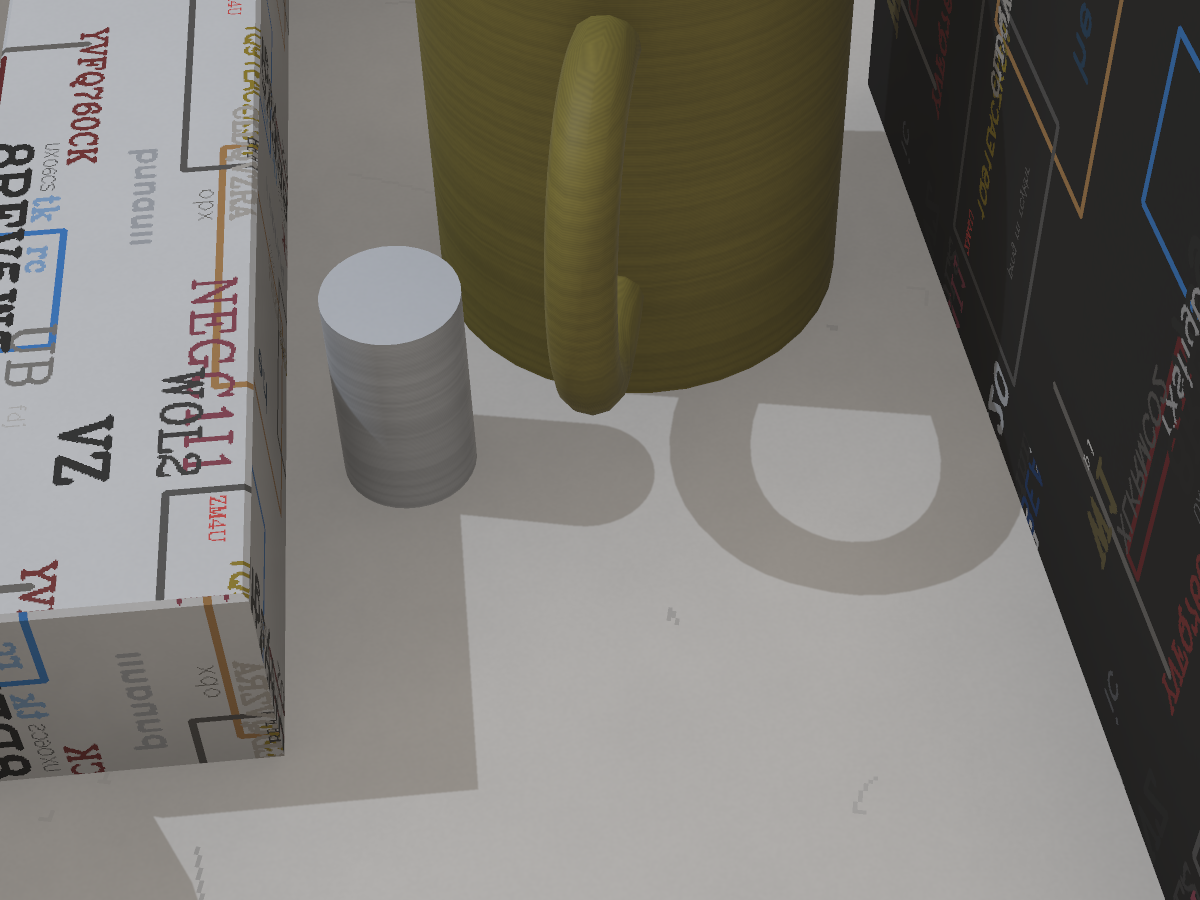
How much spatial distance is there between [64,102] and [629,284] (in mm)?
97

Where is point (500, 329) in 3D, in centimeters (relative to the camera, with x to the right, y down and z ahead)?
(-1.6, -2.0, 35.8)

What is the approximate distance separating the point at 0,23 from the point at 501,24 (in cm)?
15.9

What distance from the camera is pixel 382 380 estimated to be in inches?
12.57

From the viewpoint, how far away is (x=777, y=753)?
1.011ft

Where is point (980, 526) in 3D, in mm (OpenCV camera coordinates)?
(59, 12, 335)

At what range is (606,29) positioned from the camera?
29.6 cm

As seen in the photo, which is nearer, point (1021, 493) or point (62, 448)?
point (62, 448)

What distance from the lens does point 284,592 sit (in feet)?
1.074

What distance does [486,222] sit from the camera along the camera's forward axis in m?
0.341

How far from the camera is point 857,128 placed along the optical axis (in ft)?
1.312

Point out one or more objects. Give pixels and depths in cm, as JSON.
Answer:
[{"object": "cylinder", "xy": [399, 375], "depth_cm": 31.8}]

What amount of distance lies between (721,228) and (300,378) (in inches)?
3.02

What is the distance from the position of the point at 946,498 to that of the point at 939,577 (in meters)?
0.016

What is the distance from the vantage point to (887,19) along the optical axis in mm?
385

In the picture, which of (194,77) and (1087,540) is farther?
(194,77)

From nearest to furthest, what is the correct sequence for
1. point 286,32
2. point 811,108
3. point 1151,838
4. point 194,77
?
1. point 1151,838
2. point 811,108
3. point 194,77
4. point 286,32

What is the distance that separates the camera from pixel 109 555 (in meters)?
0.287
